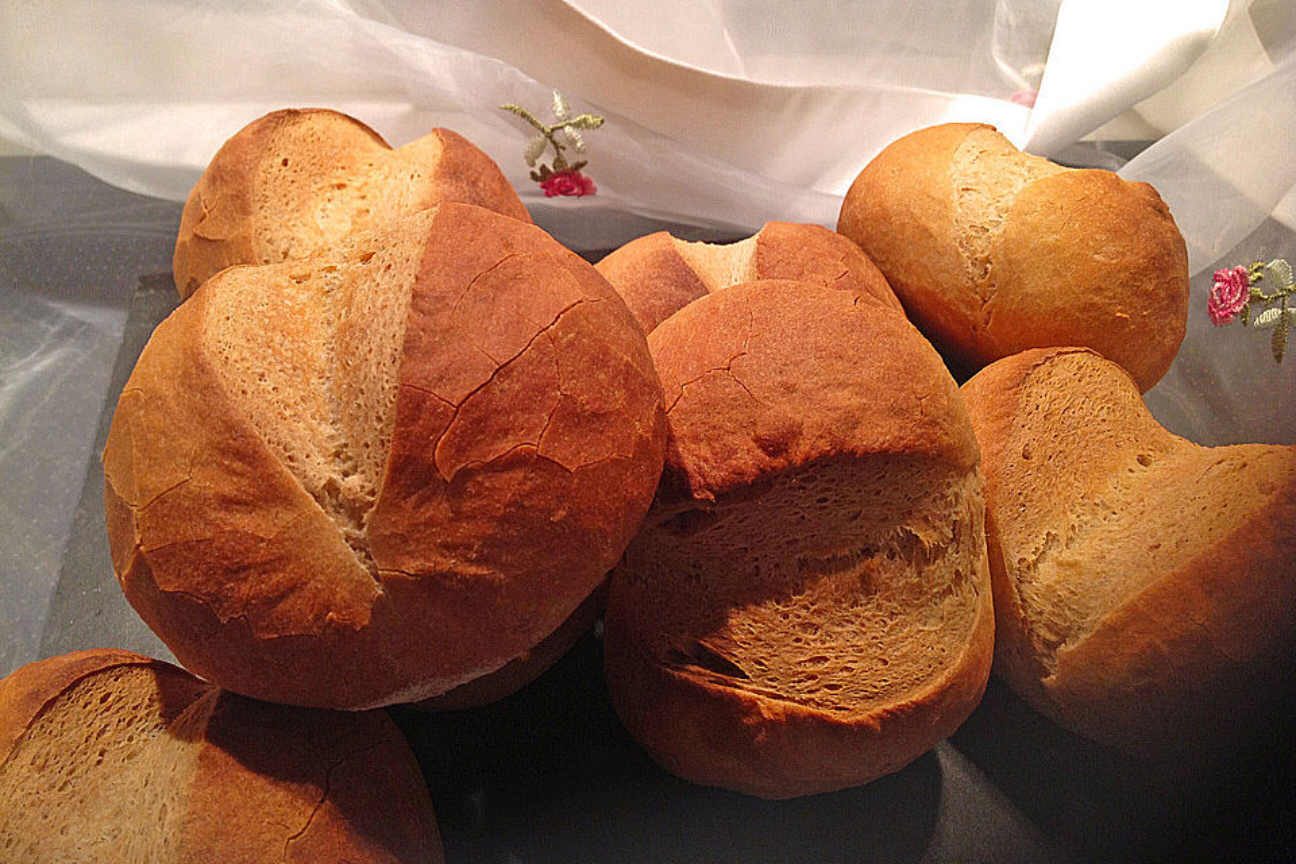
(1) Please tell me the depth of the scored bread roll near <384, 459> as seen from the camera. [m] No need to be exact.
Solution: Maybe 0.21 m.
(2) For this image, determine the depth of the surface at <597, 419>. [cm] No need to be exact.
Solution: Looks like 21 cm.
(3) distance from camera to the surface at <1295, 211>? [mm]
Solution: Its depth is about 283 mm.
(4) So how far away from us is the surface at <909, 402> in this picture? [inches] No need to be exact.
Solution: Its depth is about 9 in.
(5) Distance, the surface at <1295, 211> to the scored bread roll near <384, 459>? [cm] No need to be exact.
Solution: Straight line: 22 cm.
